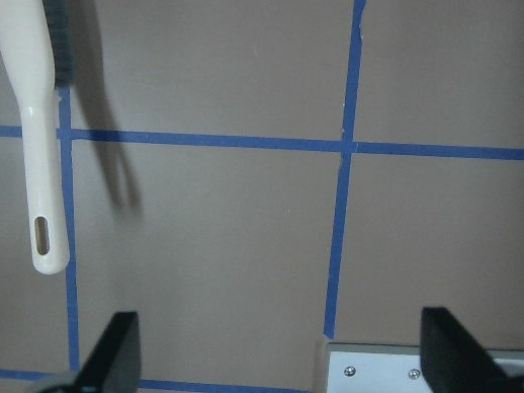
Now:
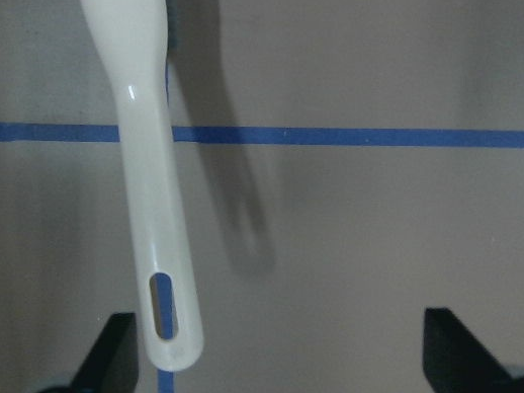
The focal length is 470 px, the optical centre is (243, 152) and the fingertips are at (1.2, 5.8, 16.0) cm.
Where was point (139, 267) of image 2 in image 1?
[29, 213]
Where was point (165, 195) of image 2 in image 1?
[47, 173]
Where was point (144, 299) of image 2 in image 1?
[31, 231]
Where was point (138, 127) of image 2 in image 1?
[32, 133]
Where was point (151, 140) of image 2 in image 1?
[39, 141]
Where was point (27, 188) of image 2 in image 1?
out of view
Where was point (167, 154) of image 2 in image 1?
[48, 149]
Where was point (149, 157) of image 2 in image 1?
[38, 151]
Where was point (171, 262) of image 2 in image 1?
[47, 210]
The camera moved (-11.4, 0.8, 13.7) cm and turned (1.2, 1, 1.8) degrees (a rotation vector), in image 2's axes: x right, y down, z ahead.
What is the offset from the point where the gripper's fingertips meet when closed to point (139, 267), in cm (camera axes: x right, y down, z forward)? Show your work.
Match in image 1: (29, 213)
Lens distortion: small
Corrected for the turn = (29, 213) rotated by (-1.2, -1, -1.8) degrees = (21, 230)
Disparity in x = 21 − 139 = -118 px
Pixels from centre = 21 − 243 = -222 px
Depth = (focal length × move right − pixels from centre × move ahead) / disparity = (470 × (-11.4) − (-222) × 13.7) / (-118) = (-5358 − (-3041.4)) / (-118) = -2316.6 / (-118) = 19.6 cm
Right of the camera = (x − centre x) × depth / focal length = (139 − 243) × 19.6 / 470 = -4.3 cm
Down from the camera = (y − centre y) × depth / focal length = (267 − 152) × 19.6 / 470 = 4.8 cm
From the fingertips = (right, down, depth) − fingertips = (-4.3, 4.8, 19.6) − (1.2, 5.8, 16.0) = (-5.5, -1.0, 3.6) cm
Is that point where the fingertips would close? no
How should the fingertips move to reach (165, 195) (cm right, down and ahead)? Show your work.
Match in image 1: (47, 173)
Lens distortion: small
Corrected for the turn = (47, 173) rotated by (-1.2, -1, -1.8) degrees = (38, 189)
Disparity in x = 38 − 165 = -127 px
Pixels from centre = 38 − 243 = -205 px
Depth = (focal length × move right − pixels from centre × move ahead) / disparity = (470 × (-11.4) − (-205) × 13.7) / (-127) = (-5358 − (-2808.5)) / (-127) = -2549.5 / (-127) = 20.1 cm
Right of the camera = (x − centre x) × depth / focal length = (165 − 243) × 20.1 / 470 = -3.3 cm
Down from the camera = (y − centre y) × depth / focal length = (195 − 152) × 20.1 / 470 = 1.8 cm
From the fingertips = (right, down, depth) − fingertips = (-3.3, 1.8, 20.1) − (1.2, 5.8, 16.0) = (-4.5, -4.0, 4.1) cm
Is that point where the fingertips would close? no
